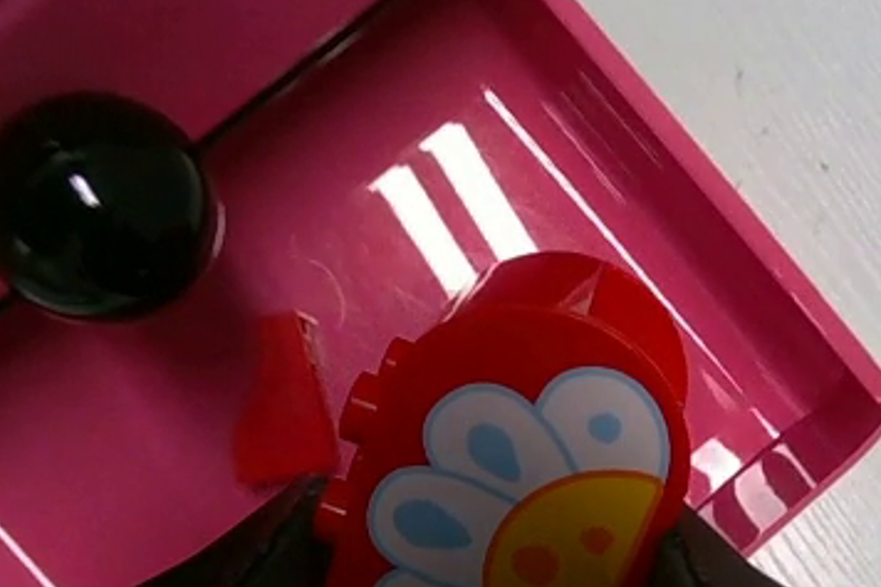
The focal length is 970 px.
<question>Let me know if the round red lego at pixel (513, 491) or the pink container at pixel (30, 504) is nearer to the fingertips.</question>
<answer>round red lego</answer>
